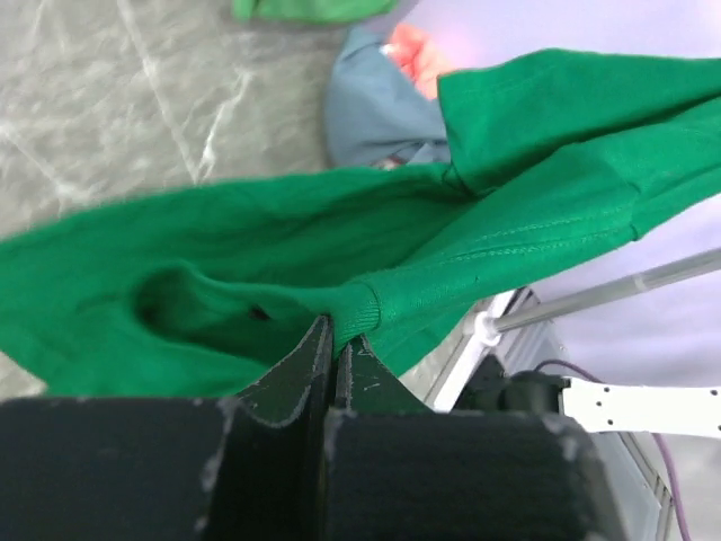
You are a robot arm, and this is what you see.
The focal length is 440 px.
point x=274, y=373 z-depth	9.4 cm.
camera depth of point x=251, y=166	54.1 cm.
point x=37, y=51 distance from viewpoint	43.1 cm.
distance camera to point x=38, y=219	39.0 cm.
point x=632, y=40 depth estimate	55.5 cm.
